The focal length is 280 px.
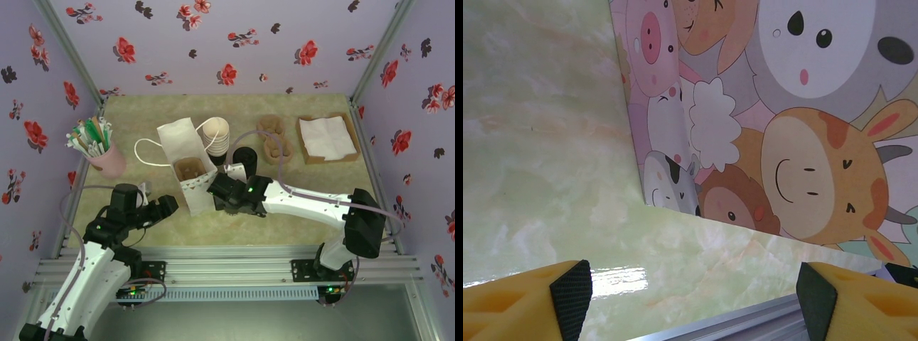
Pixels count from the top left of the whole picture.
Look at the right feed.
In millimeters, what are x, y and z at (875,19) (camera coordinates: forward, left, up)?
(78, -52, 42)

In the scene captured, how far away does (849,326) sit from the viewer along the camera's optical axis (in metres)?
0.067

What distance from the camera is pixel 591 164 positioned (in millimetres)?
183

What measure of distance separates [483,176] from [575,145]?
5.1 centimetres

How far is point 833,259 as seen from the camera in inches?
18.12

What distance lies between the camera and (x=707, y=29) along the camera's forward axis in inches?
4.93

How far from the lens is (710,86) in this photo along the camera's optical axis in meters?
0.134

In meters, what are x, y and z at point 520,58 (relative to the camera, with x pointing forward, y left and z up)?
(0.153, 0.095, 0.062)

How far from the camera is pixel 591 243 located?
0.186m

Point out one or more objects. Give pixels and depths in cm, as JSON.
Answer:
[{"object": "bag", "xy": [782, 141], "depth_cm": 11.2}]

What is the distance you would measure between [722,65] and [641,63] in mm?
72

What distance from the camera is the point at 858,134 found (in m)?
0.090

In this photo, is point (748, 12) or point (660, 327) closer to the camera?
point (748, 12)

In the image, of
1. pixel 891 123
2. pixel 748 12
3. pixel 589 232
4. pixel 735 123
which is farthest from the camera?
pixel 589 232

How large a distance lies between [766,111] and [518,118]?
0.438 ft

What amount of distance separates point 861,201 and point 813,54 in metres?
0.053

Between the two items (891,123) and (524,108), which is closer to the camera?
(891,123)

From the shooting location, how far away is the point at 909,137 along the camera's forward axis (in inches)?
3.16
